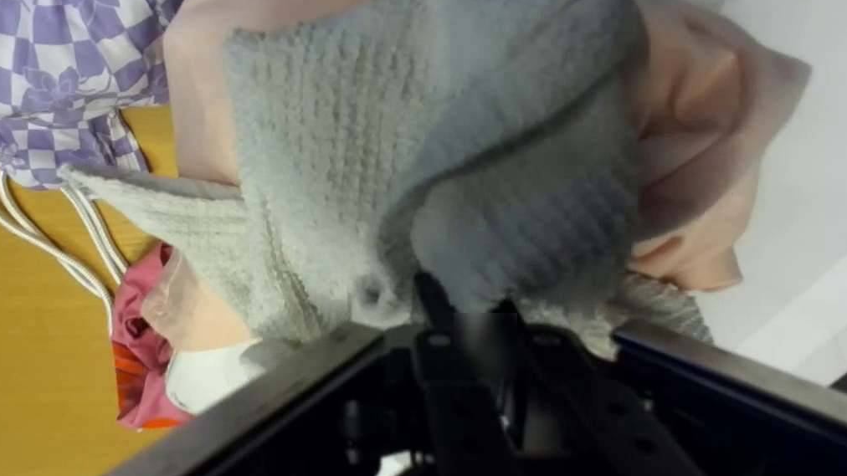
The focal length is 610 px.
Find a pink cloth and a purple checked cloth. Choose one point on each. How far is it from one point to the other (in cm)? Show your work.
Pink cloth: at (142, 347), depth ≈ 48.1 cm
Purple checked cloth: at (16, 33), depth ≈ 25.6 cm
Gap in the image plane ≈ 16.8 cm
Depth gap = 48.1 - 25.6 = 22.5 cm
Distance = √(gap in the image plane² + depth gap²) = √(16.8² + 22.5²) = 28.1 cm
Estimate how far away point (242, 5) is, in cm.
19.4
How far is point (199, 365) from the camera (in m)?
0.31
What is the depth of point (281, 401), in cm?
10.5
